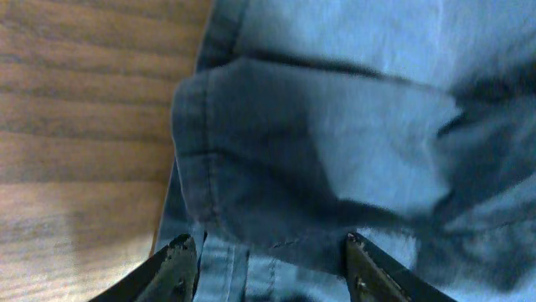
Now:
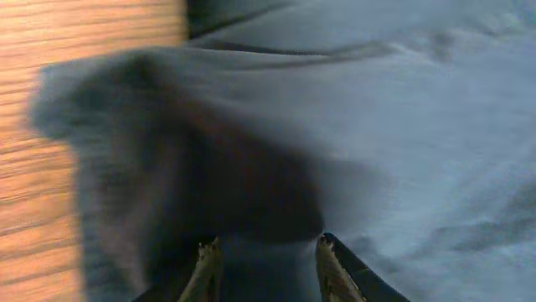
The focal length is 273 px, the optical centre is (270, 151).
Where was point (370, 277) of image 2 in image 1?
on the gripper
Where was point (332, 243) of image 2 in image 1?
on the gripper
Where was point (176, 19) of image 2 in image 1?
out of view
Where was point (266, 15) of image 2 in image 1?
out of view
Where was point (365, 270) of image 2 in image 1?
on the gripper
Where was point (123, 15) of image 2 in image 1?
out of view
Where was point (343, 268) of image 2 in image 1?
on the gripper
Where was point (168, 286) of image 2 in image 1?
on the gripper
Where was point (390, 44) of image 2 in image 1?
out of view
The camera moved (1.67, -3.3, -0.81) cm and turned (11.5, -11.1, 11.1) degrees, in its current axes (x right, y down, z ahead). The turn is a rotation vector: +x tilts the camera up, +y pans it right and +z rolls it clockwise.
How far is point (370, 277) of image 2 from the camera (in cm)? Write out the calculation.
Same point in image 1: it moves with the camera, so can't triangulate
Depth ≈ 6.5 cm
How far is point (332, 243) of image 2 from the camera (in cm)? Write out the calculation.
Same point in image 1: it moves with the camera, so can't triangulate
Depth ≈ 8.4 cm
